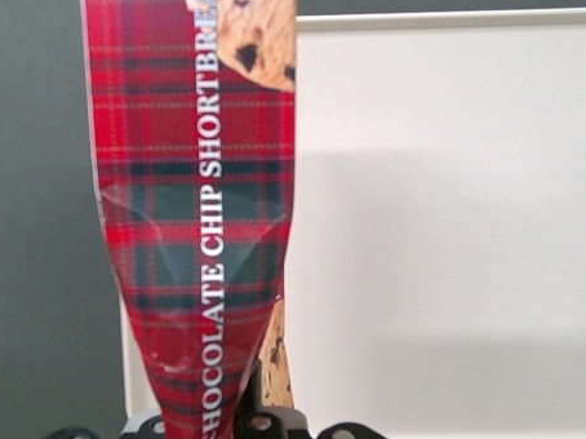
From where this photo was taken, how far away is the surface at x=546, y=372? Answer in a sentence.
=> In camera coordinates, the surface at x=546, y=372 has a depth of 33.8 cm.
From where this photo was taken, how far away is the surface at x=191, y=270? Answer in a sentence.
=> In camera coordinates, the surface at x=191, y=270 has a depth of 8.1 cm.
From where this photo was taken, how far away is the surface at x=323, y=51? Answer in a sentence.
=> In camera coordinates, the surface at x=323, y=51 has a depth of 30.8 cm.
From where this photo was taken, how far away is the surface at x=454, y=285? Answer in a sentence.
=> In camera coordinates, the surface at x=454, y=285 has a depth of 32.8 cm.
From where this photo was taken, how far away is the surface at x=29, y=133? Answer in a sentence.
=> In camera coordinates, the surface at x=29, y=133 has a depth of 29.9 cm.
